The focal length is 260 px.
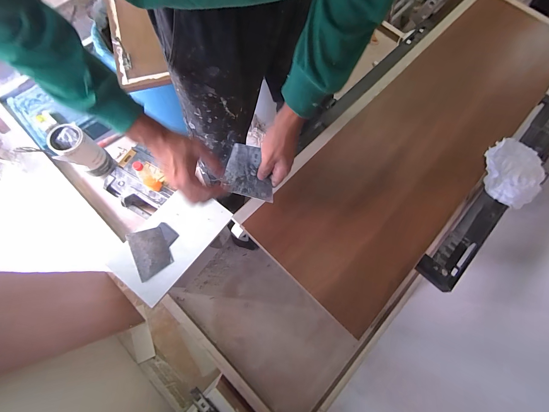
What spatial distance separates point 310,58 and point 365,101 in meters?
0.350

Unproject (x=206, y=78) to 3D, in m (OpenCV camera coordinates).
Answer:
(-0.125, -0.235, 0.470)

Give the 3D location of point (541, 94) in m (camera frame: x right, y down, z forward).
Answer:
(0.666, -0.278, 0.636)

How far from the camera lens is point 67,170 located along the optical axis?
45.14 inches

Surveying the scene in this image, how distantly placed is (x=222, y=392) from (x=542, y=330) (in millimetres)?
809

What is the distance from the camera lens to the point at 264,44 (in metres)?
0.498

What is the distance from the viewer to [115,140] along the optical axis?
1.208m

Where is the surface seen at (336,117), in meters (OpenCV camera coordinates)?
(0.153, -0.220, 0.631)

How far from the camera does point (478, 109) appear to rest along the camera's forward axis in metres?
0.656

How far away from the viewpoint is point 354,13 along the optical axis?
299mm

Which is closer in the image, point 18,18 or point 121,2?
point 18,18

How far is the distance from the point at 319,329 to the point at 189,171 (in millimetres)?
834

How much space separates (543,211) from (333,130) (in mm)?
606

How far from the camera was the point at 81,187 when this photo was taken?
1160 mm

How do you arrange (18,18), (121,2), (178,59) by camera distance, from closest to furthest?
(18,18), (178,59), (121,2)

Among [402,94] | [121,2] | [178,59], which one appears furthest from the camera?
[121,2]

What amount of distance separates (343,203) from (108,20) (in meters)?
0.910

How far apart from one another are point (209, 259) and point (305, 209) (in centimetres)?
63.1

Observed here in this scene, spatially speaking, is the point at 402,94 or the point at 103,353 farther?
the point at 103,353

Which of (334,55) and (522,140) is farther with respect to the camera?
(522,140)

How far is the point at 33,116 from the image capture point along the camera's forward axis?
1120 mm

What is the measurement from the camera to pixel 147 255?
72.9 centimetres

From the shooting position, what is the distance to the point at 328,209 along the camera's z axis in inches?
22.17
